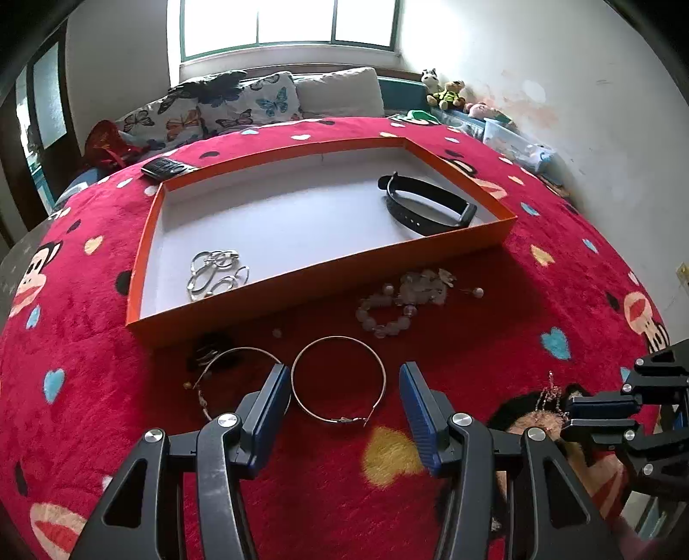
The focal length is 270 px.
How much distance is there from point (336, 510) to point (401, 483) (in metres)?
0.03

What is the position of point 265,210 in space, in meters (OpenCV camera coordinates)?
(-0.070, -0.079, 0.219)

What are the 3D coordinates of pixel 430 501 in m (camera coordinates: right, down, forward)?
(0.040, 0.094, 0.092)

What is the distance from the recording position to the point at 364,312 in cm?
15.3

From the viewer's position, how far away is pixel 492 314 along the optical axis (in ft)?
0.53

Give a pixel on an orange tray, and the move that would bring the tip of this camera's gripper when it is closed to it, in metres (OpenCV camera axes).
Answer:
[430, 255], offset (0.060, -0.065, 0.045)

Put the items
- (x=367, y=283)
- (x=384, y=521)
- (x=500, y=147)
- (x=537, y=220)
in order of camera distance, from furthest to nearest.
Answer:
(x=500, y=147) > (x=537, y=220) > (x=367, y=283) > (x=384, y=521)

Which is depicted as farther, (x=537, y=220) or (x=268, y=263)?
(x=537, y=220)

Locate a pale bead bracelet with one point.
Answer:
(395,308)

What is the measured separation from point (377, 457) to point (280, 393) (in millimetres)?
54

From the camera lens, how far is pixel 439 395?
3.57 inches

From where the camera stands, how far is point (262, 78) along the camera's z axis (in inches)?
44.41

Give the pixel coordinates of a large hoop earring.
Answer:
(339, 380)

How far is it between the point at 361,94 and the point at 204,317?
1.82 meters

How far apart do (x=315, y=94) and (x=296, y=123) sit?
1.29 metres

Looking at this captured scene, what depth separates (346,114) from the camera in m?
1.40

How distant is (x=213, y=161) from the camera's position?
0.30 meters

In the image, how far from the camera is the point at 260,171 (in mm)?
254

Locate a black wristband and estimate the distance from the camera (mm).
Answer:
[423, 205], 235 mm

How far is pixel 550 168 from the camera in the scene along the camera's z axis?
43.07 inches

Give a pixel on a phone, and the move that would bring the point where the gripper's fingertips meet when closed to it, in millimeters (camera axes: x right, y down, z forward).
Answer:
[169, 166], offset (-238, -215, 136)

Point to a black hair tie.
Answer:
[210, 351]

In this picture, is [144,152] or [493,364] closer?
[493,364]
